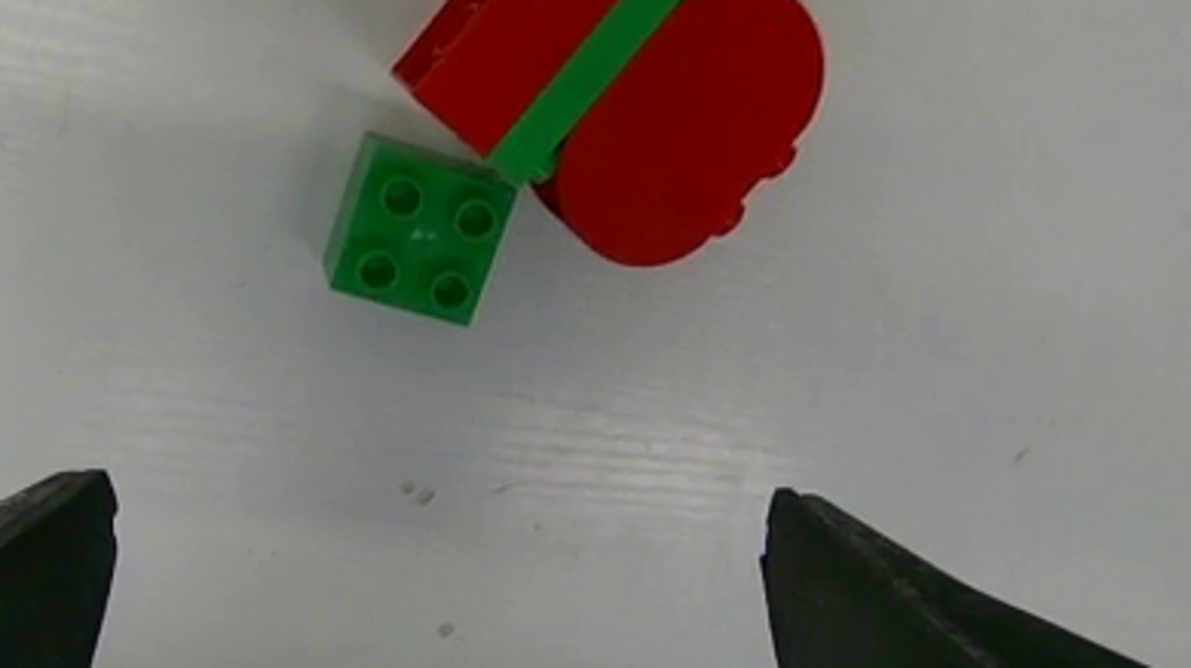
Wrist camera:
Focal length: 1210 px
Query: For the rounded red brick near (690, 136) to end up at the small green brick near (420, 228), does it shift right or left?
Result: Left.
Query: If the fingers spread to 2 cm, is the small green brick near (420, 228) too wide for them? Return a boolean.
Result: True
